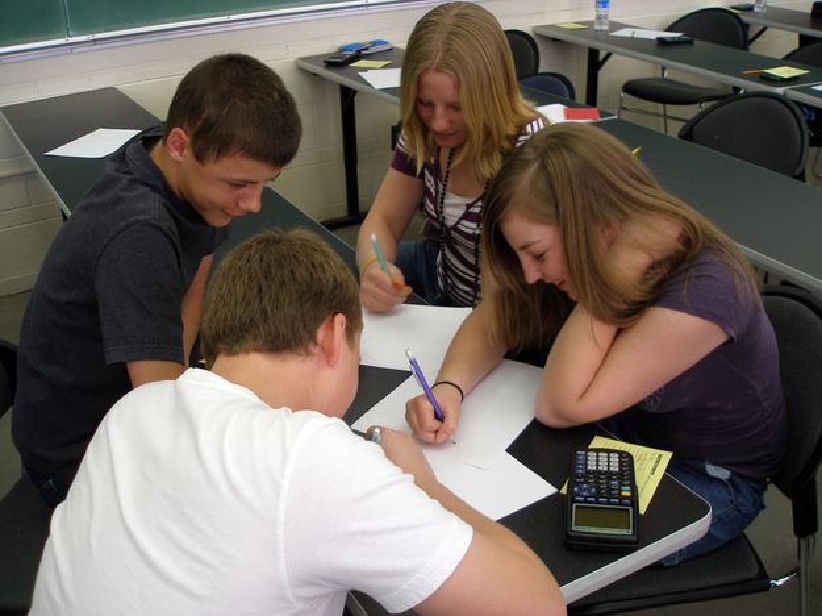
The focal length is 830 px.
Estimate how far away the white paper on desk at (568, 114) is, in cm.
324.6
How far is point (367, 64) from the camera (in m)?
3.87
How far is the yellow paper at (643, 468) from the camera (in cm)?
128.6
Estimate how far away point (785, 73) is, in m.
3.74
